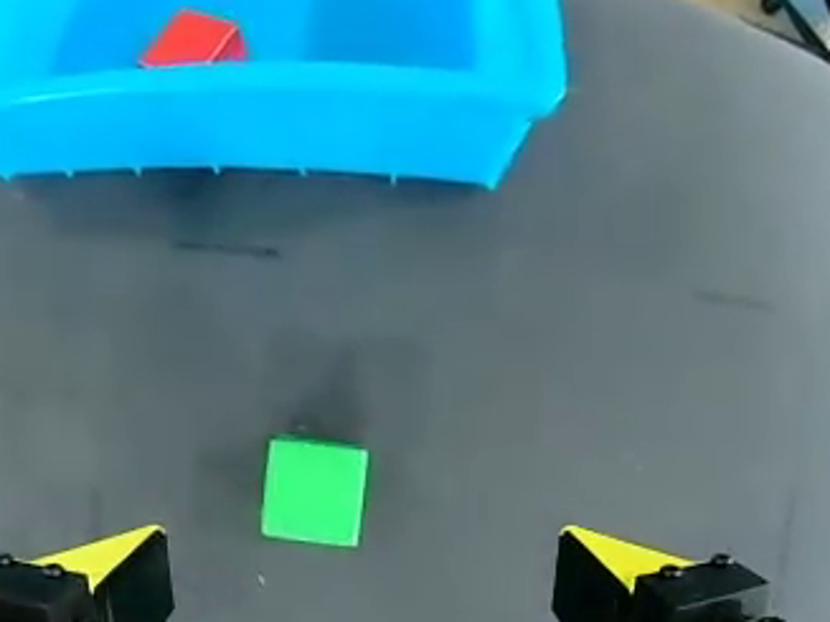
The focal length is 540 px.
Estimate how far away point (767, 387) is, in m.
0.19
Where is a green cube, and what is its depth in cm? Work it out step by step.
Pixel: (310, 478)
Edges: (264, 485), (365, 497)
Apparent size = √((365 − 264)² + (497 − 485)²) = 102 px
True size ≈ 3.0 cm
Depth = focal length × true size / apparent size = 540 × 3.0 / 102 = 15.9 cm
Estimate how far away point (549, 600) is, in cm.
17.6
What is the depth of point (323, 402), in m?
0.18
